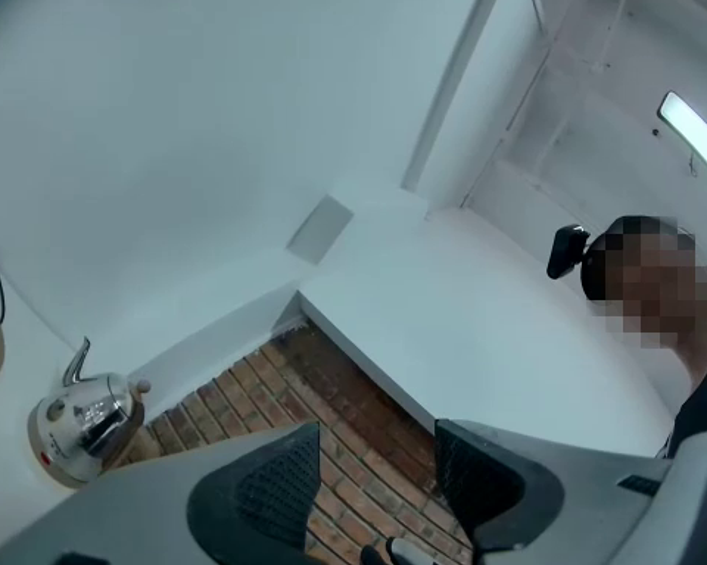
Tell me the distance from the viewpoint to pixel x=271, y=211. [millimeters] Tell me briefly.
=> The distance from the camera to pixel x=271, y=211 is 653 mm.
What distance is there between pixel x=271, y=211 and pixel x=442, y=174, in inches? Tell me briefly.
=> In the real scene, pixel x=271, y=211 and pixel x=442, y=174 are separated by 38.1 in, point to point.
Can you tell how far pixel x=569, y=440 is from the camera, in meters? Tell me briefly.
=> The camera sees pixel x=569, y=440 at a depth of 0.460 m.
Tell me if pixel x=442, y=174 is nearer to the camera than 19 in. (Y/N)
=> N
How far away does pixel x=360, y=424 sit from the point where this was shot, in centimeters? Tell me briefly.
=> In camera coordinates, pixel x=360, y=424 has a depth of 57.9 cm.
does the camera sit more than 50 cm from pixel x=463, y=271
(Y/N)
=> Y
